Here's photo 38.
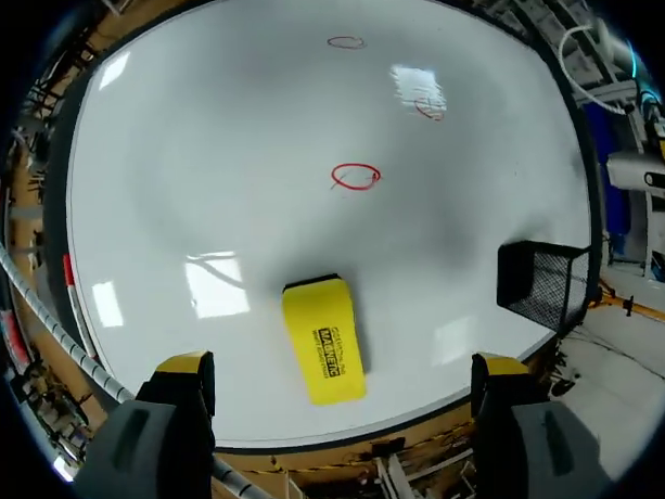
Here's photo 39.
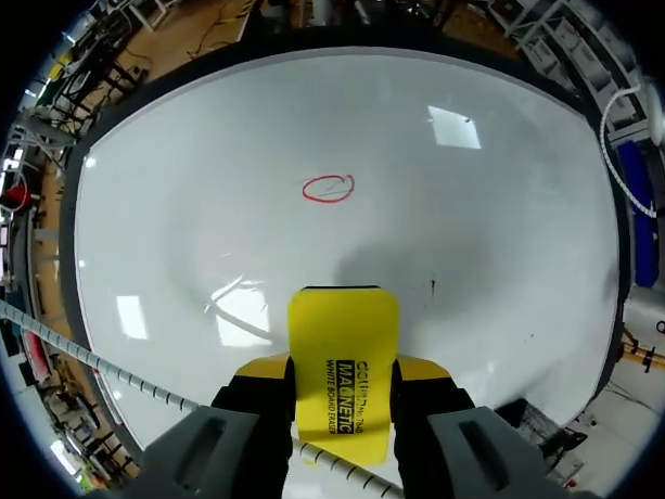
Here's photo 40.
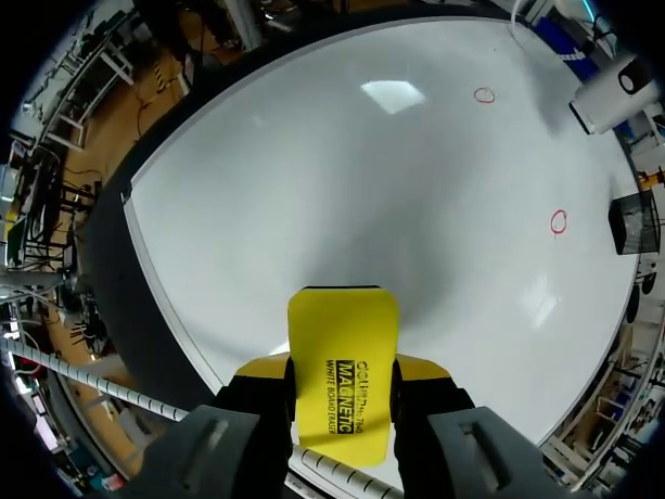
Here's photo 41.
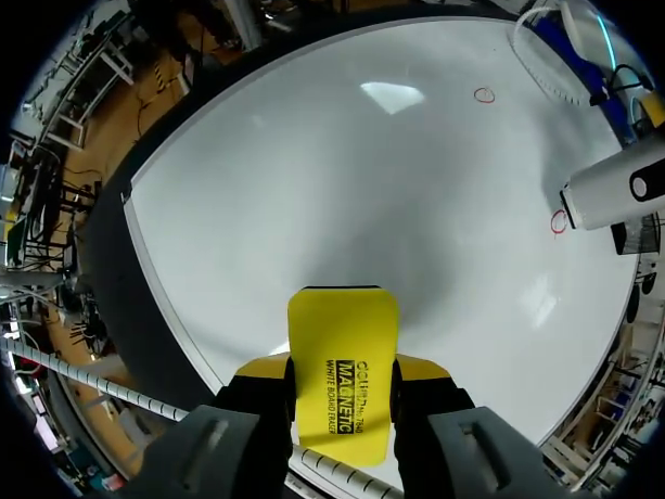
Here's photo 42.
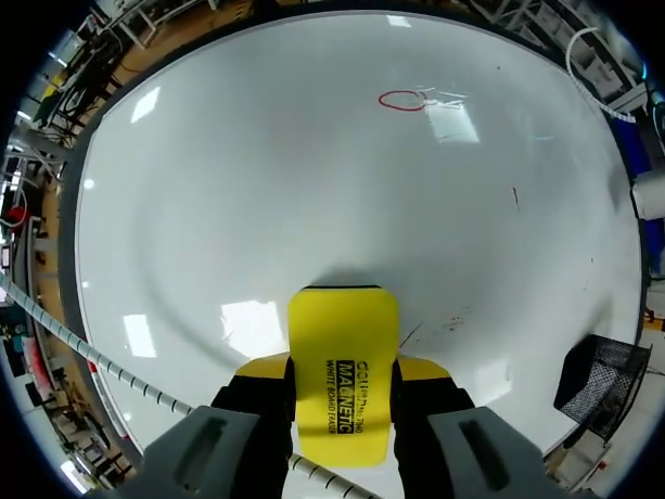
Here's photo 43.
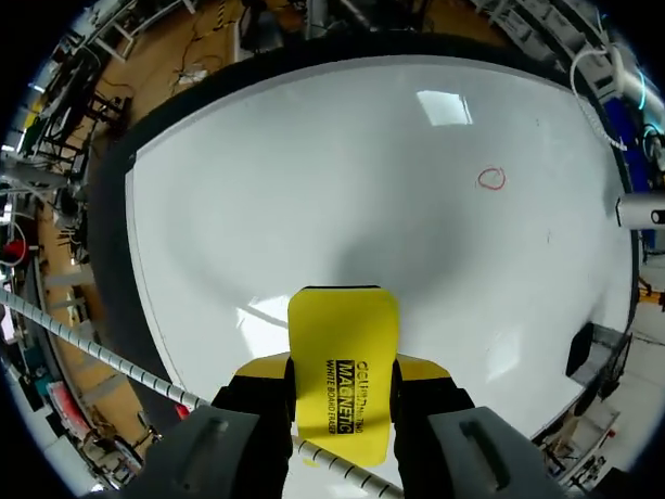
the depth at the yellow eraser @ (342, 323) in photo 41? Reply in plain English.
Along the camera's viewing axis, the yellow eraser @ (342, 323) in photo 41 is 9.0 centimeters out.

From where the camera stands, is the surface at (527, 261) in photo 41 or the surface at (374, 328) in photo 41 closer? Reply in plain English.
Out of the surface at (527, 261) in photo 41 and the surface at (374, 328) in photo 41, closest to the camera is the surface at (374, 328) in photo 41.

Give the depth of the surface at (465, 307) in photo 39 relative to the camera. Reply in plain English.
The depth of the surface at (465, 307) in photo 39 is 15.8 centimeters.

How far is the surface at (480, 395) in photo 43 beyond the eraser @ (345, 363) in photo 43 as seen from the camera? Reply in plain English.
The additional distance from the camera to the surface at (480, 395) in photo 43, beyond the eraser @ (345, 363) in photo 43, is 8.5 centimeters.

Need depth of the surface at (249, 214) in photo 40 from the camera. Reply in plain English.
The z-distance from the camera to the surface at (249, 214) in photo 40 is 16.3 centimeters.

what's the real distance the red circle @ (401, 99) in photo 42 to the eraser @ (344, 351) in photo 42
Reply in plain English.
The segment joining the red circle @ (401, 99) in photo 42 and the eraser @ (344, 351) in photo 42 has a length of 16.2 centimeters.

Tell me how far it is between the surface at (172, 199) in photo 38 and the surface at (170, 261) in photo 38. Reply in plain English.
Taking depth into account, the surface at (172, 199) in photo 38 and the surface at (170, 261) in photo 38 are 5.4 centimeters apart.

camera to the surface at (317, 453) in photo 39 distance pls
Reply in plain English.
The camera is separated from the surface at (317, 453) in photo 39 by 8.0 centimeters.

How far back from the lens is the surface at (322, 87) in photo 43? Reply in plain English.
The camera sees the surface at (322, 87) in photo 43 at a depth of 17.9 centimeters.

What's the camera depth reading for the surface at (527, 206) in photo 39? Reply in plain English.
The distance from the camera to the surface at (527, 206) in photo 39 is 15.8 centimeters.

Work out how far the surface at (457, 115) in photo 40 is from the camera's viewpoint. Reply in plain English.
The camera is separated from the surface at (457, 115) in photo 40 by 16.1 centimeters.

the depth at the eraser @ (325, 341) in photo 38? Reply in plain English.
The depth at the eraser @ (325, 341) in photo 38 is 15.8 centimeters.

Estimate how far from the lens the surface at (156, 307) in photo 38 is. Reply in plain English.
The camera sees the surface at (156, 307) in photo 38 at a depth of 16.3 centimeters.

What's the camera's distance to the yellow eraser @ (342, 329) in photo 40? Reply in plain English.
The z-distance from the camera to the yellow eraser @ (342, 329) in photo 40 is 8.8 centimeters.

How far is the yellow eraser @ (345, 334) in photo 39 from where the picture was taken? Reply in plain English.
From where the picture was taken, the yellow eraser @ (345, 334) in photo 39 is about 8.6 centimeters away.

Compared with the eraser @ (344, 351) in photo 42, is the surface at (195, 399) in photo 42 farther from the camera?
Yep.

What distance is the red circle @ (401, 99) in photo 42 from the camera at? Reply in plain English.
The red circle @ (401, 99) in photo 42 has a depth from the camera of 13.3 centimeters.

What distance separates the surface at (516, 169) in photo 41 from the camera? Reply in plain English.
From where the picture was taken, the surface at (516, 169) in photo 41 is about 15.3 centimeters away.

